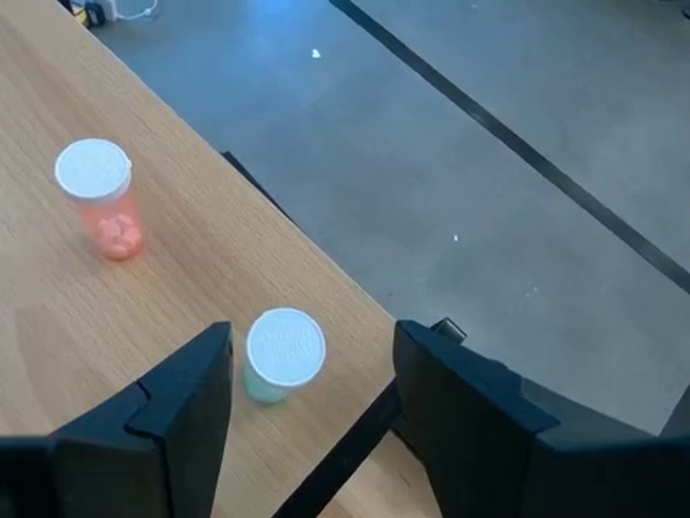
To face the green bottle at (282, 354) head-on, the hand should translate 9 mm left and 26 mm down.
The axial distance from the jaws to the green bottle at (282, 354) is 36 mm.
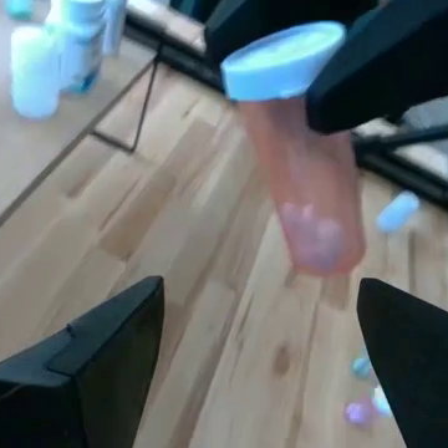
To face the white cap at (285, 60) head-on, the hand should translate 2 mm right and 60 mm up.
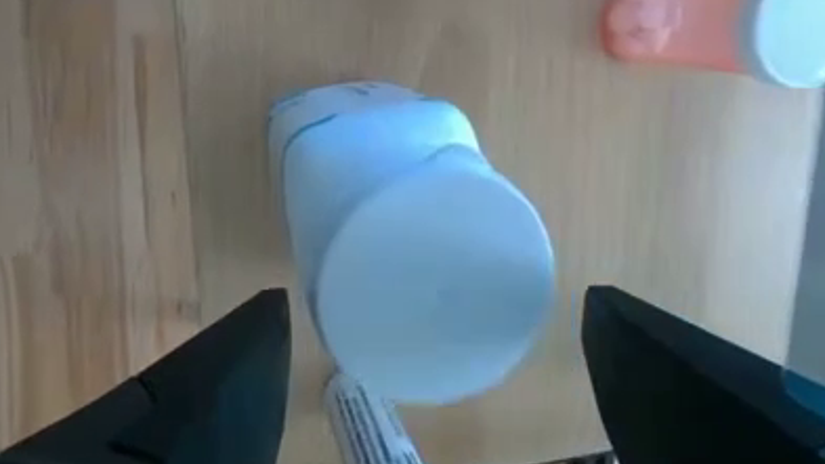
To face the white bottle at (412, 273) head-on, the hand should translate 6 mm left and 10 mm up.
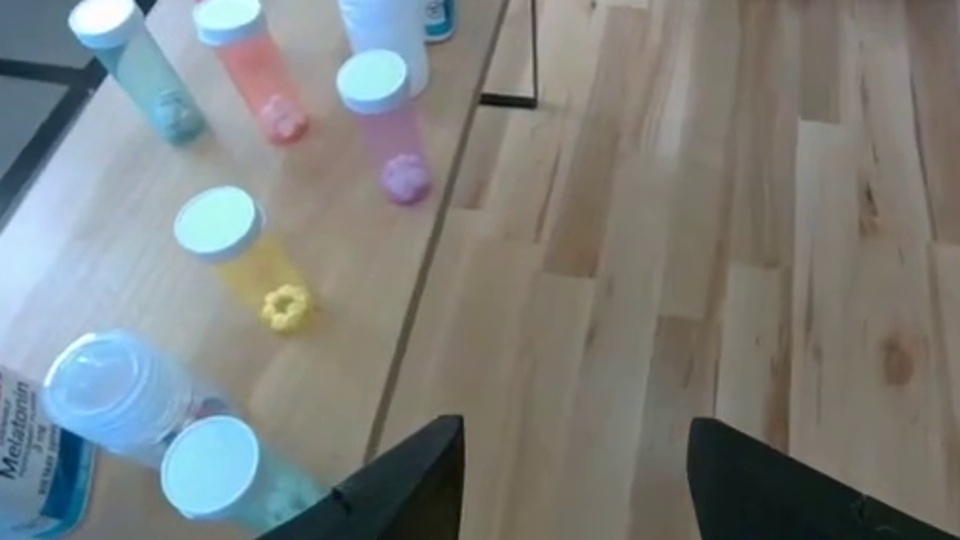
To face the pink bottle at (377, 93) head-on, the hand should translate 66 mm left and 64 mm up.
